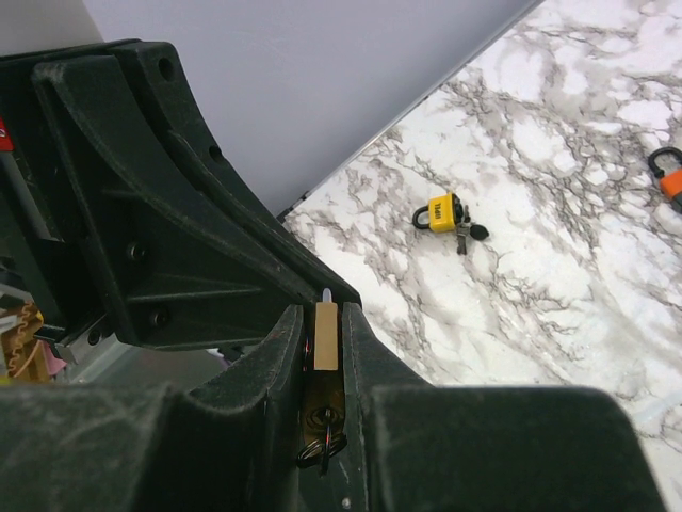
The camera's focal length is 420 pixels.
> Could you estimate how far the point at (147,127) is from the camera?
12.9 centimeters
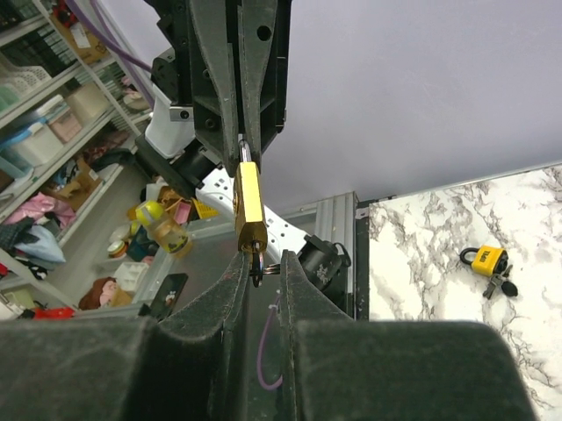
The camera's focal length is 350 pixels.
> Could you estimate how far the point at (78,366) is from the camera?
3.1 centimeters
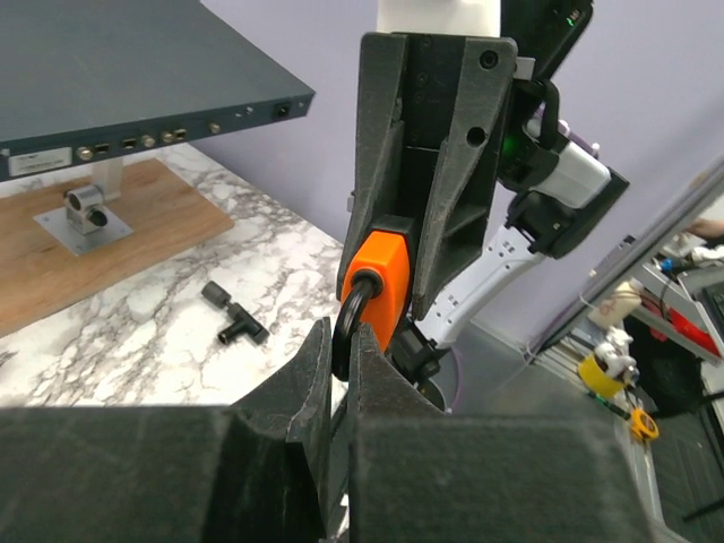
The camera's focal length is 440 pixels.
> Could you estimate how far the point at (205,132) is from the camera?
53.5 centimeters
